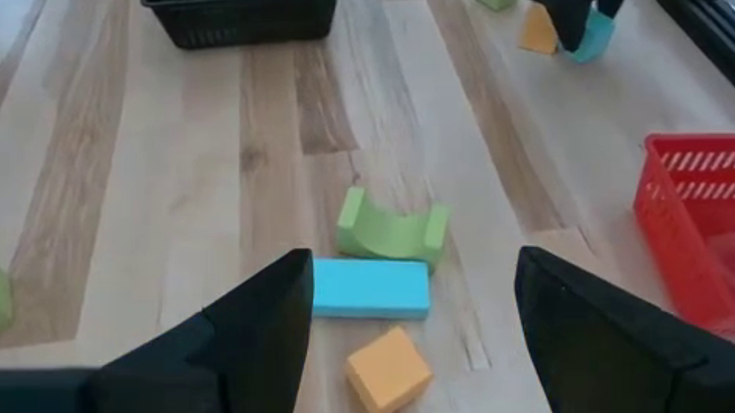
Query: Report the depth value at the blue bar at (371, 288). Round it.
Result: 27 cm
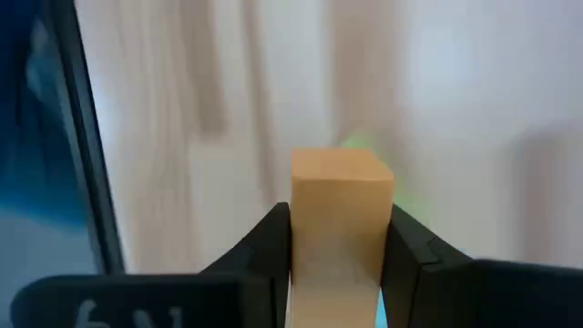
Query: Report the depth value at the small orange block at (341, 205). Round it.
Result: 8 cm
